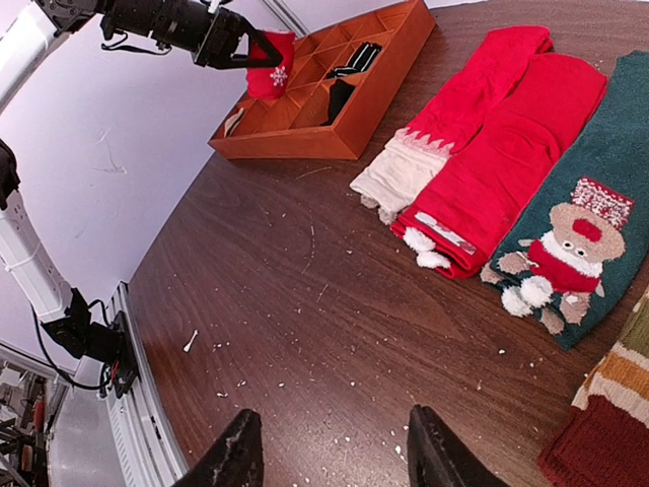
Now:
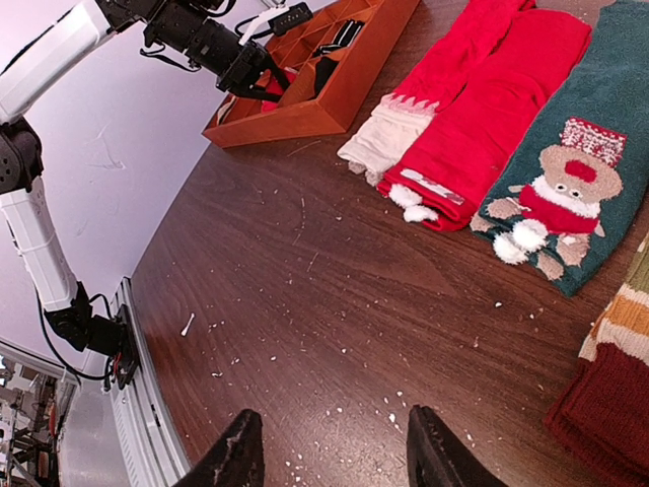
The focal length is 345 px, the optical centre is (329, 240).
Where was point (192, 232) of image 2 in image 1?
[194, 246]
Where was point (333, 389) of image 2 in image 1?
[341, 419]
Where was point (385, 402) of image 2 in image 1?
[392, 434]
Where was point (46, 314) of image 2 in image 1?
[42, 324]
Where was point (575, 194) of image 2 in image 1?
[580, 252]
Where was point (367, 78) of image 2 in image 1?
[380, 107]
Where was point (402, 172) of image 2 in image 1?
[416, 216]
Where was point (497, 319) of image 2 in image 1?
[500, 365]
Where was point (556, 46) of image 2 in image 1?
[572, 95]
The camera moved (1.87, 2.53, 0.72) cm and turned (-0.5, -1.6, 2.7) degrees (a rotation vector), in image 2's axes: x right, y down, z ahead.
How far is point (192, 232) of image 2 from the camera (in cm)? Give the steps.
Match in image 1: (194, 246)
Lens distortion: too large to triangulate
Depth by eye ≈ 51.2 cm
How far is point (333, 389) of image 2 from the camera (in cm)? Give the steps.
Match in image 1: (341, 419)
Lens distortion: too large to triangulate
Depth by eye ≈ 22.3 cm
